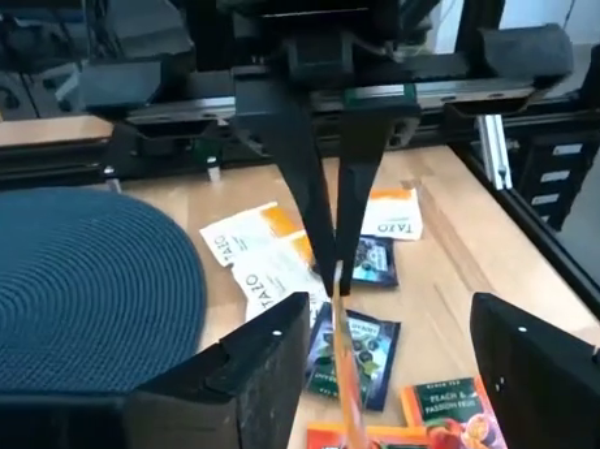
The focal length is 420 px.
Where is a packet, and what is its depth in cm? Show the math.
Position in the image: (250, 229)
Opposite edges: (211, 248), (284, 213)
Apparent span = sqrt((284 - 211)^2 + (248 - 213)^2) = 81 px
Real span ≈ 7.9 cm
Distance from the camera = focal length * real span / apparent span = 420 * 7.9 / 81 = 41.0 cm
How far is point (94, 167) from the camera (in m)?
0.461
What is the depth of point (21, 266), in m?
0.365
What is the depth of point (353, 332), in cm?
31.9
